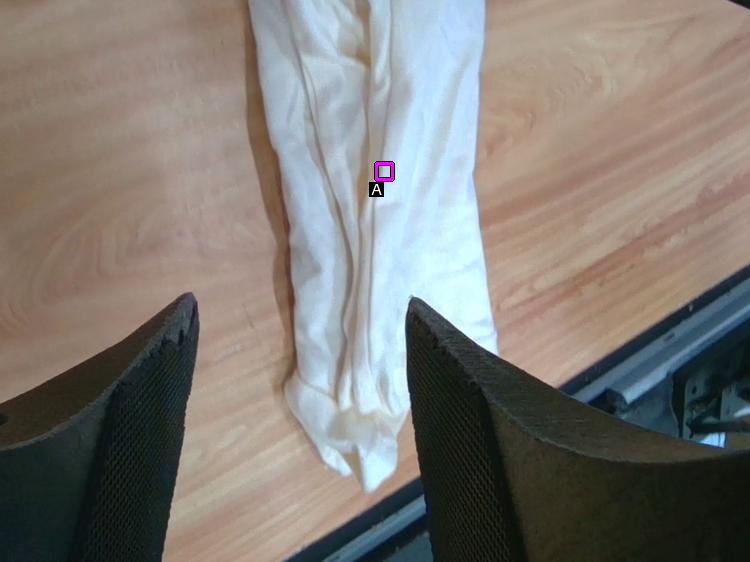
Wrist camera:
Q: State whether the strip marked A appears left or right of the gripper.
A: right
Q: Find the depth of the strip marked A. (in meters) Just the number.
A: 0.226
